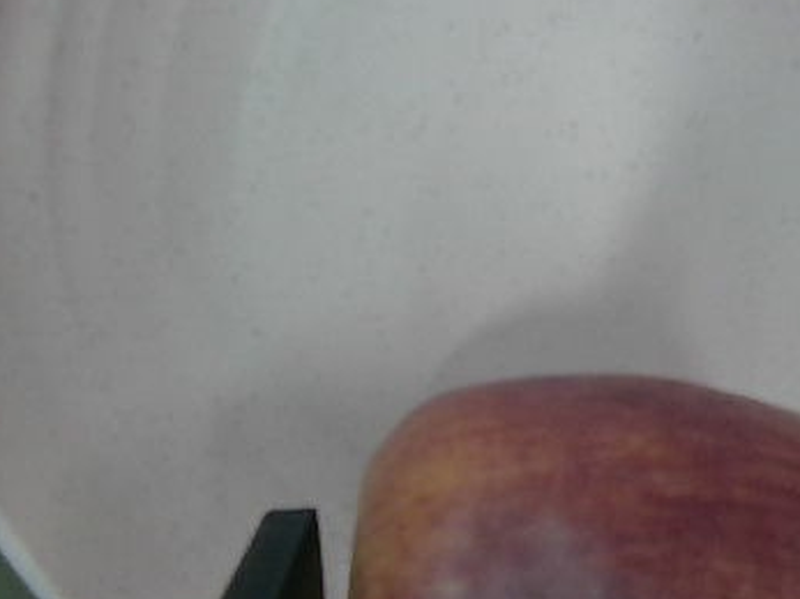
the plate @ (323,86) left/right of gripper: Left
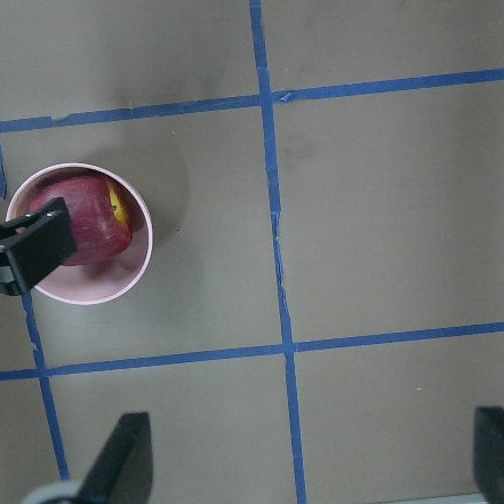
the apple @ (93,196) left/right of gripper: Left
